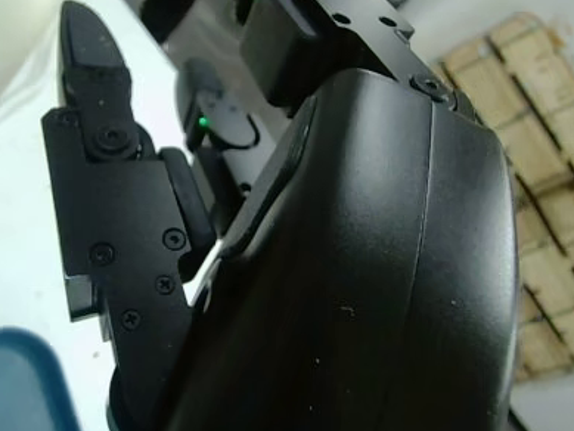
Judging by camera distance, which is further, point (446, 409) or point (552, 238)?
point (552, 238)

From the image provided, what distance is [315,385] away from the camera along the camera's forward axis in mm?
54

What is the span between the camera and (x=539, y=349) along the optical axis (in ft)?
10.063

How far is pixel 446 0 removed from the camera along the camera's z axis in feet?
10.004

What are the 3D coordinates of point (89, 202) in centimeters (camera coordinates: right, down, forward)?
(-3.5, -0.2, 7.6)

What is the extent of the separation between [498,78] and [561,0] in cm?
59.0

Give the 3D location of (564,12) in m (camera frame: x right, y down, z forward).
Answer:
(1.634, -1.216, 2.869)

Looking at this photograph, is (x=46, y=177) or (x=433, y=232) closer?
(x=433, y=232)

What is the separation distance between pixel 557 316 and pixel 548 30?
1.689 metres

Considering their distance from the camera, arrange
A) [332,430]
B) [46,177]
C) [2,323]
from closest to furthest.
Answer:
1. [332,430]
2. [2,323]
3. [46,177]

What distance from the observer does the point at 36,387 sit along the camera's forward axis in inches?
9.47

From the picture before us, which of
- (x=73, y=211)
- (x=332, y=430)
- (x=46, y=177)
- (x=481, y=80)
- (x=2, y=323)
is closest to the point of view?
(x=332, y=430)

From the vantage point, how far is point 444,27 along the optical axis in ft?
10.094

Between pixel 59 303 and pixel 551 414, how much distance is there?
351.2 cm

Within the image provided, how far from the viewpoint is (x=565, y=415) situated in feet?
10.156

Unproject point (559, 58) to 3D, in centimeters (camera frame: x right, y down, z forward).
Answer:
(153.5, -90.4, 277.1)

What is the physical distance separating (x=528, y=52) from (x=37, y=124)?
308.7 centimetres

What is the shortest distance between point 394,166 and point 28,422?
0.254m

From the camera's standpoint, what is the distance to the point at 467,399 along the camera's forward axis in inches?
2.30

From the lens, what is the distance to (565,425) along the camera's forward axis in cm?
311.0

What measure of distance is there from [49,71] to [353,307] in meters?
0.380

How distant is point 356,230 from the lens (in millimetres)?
61

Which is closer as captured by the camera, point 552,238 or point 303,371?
point 303,371
